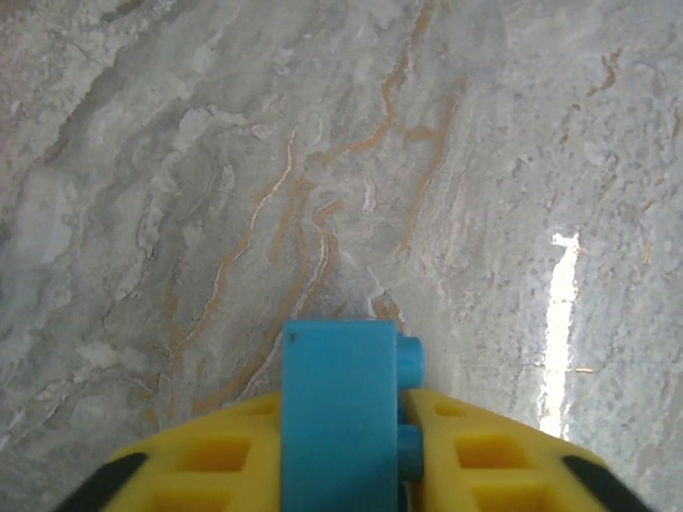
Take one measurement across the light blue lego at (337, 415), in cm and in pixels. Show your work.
Real size ≈ 1.9 cm
Edges: (282, 415), (397, 415)
Size in pixels = 397 - 282 = 115 px
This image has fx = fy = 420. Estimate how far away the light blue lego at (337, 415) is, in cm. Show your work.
Depth = focal length · real size / size in pixels = 420 · 1.9 / 115 = 6.9 cm
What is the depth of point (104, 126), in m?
0.11
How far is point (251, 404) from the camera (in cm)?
8.1
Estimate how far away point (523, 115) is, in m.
0.11
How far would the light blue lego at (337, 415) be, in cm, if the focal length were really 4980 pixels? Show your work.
Depth = focal length · real size / size in pixels = 4980 · 1.9 / 115 = 82.3 cm
